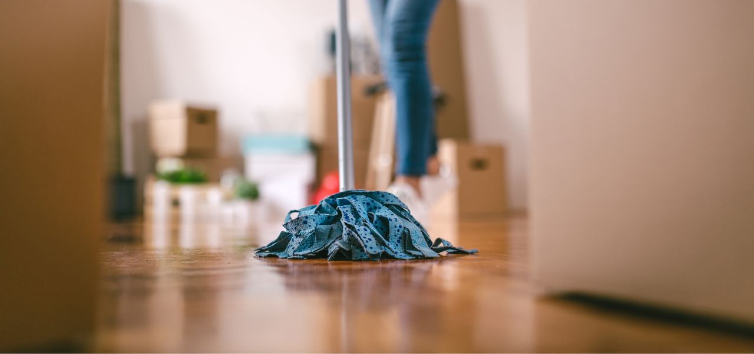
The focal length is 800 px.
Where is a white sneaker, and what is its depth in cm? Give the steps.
Pixel: (411, 202)
Endpoints: (394, 183), (428, 226)
Apparent span = √((428 − 394)² + (226 − 183)²) = 55 px
Physical span ≈ 15.7 cm
Distance from the camera = focal length × physical span / apparent span = 800 × 15.7 / 55 = 228.4 cm
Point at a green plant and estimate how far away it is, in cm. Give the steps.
Pixel: (182, 176)
Endpoints: (156, 175), (206, 177)
Apparent span = √((206 − 156)² + (177 − 175)²) = 50 px
Physical span ≈ 22.9 cm
Distance from the camera = focal length × physical span / apparent span = 800 × 22.9 / 50 = 366.4 cm
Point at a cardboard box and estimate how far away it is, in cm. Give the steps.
Pixel: (472, 181)
Endpoints: (470, 218), (474, 143)
Apparent span = √((474 − 470)² + (218 − 143)²) = 75 px
Physical span ≈ 36.3 cm
Distance from the camera = focal length × physical span / apparent span = 800 × 36.3 / 75 = 387.2 cm
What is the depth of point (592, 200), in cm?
149.2
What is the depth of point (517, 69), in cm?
489.3
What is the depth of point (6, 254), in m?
1.383
